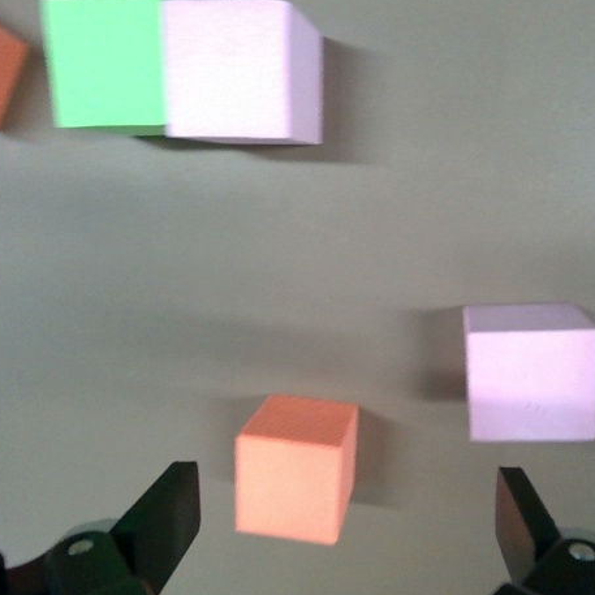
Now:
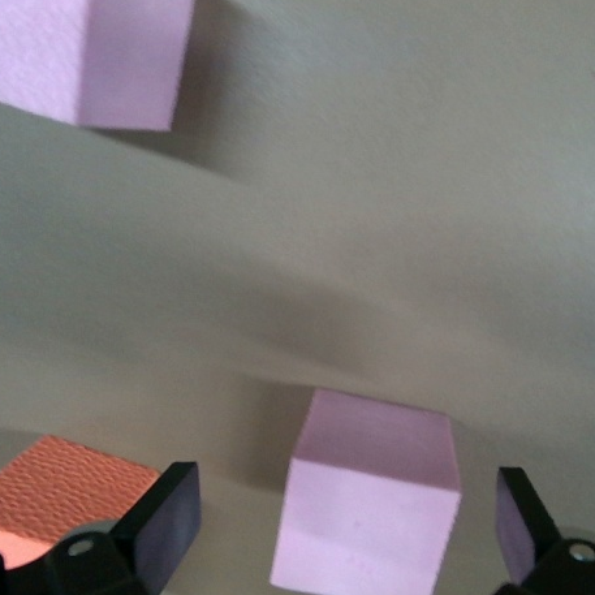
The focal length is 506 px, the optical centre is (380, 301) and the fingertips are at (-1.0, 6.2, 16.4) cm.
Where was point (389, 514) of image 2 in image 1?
[549, 359]
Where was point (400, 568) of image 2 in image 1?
[566, 402]
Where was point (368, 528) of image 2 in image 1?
[534, 375]
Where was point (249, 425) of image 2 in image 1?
[419, 350]
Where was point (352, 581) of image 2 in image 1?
[531, 423]
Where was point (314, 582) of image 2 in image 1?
[504, 431]
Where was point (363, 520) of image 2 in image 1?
[529, 369]
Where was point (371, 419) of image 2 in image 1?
[513, 312]
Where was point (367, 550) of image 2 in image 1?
[538, 395]
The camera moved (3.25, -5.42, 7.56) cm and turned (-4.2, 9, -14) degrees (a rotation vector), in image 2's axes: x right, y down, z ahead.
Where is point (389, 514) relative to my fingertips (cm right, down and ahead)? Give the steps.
In image 1: (549, 359)
Lens distortion: small
Corrected for the turn = (549, 359) rotated by (4.2, -9, 14) degrees = (451, 348)
Shift in y = 348 − 514 = -166 px
Pixels from centre = 348 − 301 = 47 px
Depth = (focal length × move down − pixels from centre × move ahead) ÷ shift = (506 × (-5.42) − 47 × 7.56) ÷ (-166) = (-2742.52 − 355.32) ÷ (-166) = -3097.84 ÷ (-166) = 18.7 cm
Right of the camera = (x − centre x) × depth ÷ focal length = (389 − 380) × 18.7 ÷ 506 = 0.3 cm
Down from the camera = (y − centre y) × depth ÷ focal length = (514 − 301) × 18.7 ÷ 506 = 7.9 cm
From the fingertips = (right, down, depth) − fingertips = (0.3, 7.9, 18.7) − (-1.0, 6.2, 16.4) = (1.3, 1.7, 2.3) cm
Between the fingers? no
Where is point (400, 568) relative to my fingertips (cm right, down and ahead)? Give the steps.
In image 1: (566, 402)
Lens distortion: small
Corrected for the turn = (566, 402) rotated by (4.2, -9, 14) degrees = (455, 391)
Shift in y = 391 − 568 = -177 px
Pixels from centre = 391 − 301 = 90 px
Depth = (focal length × move down − pixels from centre × move ahead) ÷ shift = (506 × (-5.42) − 90 × 7.56) ÷ (-177) = (-2742.52 − 680.4) ÷ (-177) = -3422.92 ÷ (-177) = 19.3 cm
Right of the camera = (x − centre x) × depth ÷ focal length = (400 − 380) × 19.3 ÷ 506 = 0.8 cm
Down from the camera = (y − centre y) × depth ÷ focal length = (568 − 301) × 19.3 ÷ 506 = 10.2 cm
From the fingertips = (right, down, depth) − fingertips = (0.8, 10.2, 19.3) − (-1.0, 6.2, 16.4) = (1.8, 4.0, 2.9) cm
Between the fingers? no
